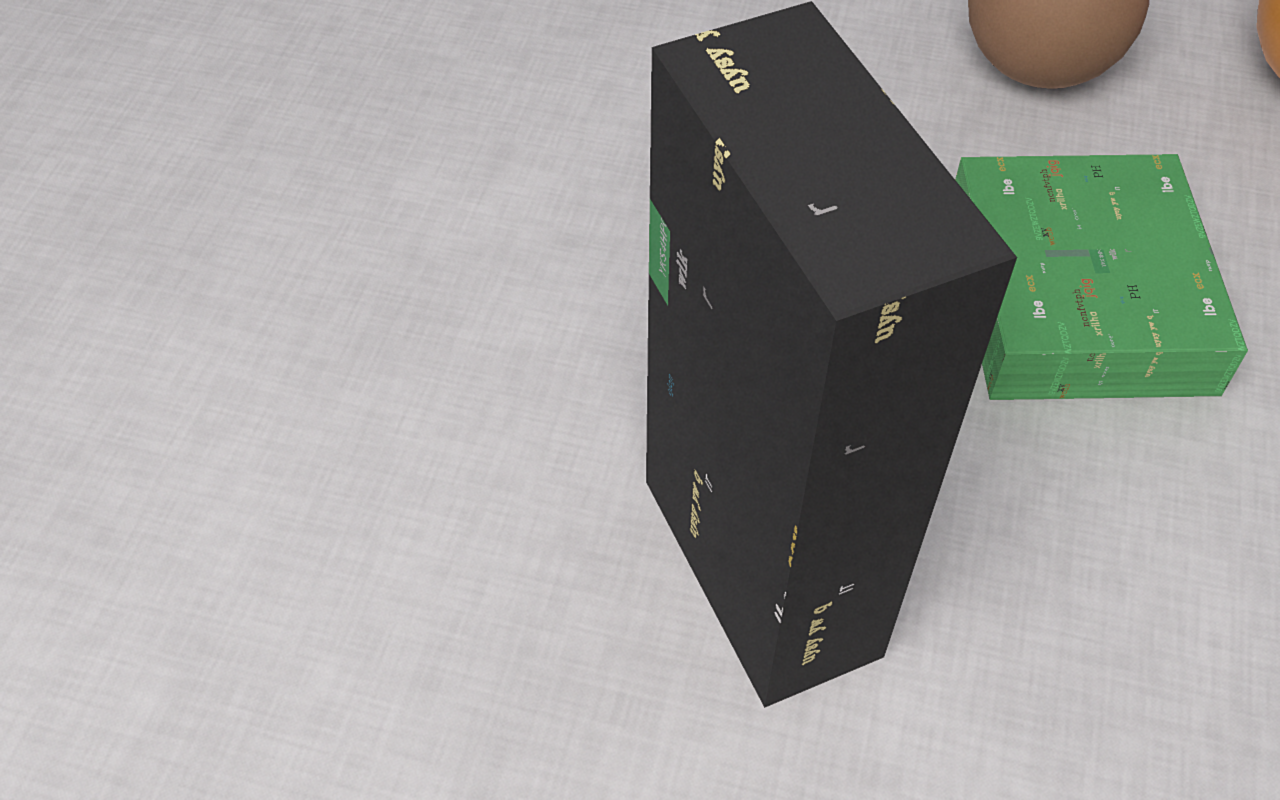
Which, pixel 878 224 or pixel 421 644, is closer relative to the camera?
pixel 878 224

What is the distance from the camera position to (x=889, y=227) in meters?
0.27

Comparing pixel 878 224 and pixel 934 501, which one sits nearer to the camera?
pixel 878 224

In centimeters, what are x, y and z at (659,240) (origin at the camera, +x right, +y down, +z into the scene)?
(0.5, -3.9, 34.0)

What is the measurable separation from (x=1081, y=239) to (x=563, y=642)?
0.22m

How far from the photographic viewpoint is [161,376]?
464 millimetres

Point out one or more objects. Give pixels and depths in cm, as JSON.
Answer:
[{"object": "box", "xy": [804, 338], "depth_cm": 27.2}]

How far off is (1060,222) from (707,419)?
18.5 cm

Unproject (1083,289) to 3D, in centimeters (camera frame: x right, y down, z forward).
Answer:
(14.5, -3.6, 45.4)

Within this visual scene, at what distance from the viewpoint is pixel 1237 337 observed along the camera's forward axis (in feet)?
1.45

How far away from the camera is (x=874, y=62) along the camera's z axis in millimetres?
559

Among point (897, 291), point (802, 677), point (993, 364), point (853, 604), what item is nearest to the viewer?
point (897, 291)

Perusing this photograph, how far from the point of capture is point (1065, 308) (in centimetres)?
44.9

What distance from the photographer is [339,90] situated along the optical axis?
0.55 meters

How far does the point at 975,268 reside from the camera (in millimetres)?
261

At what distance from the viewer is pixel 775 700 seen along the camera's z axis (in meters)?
0.39

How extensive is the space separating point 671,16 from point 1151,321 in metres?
0.24

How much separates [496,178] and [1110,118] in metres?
0.24
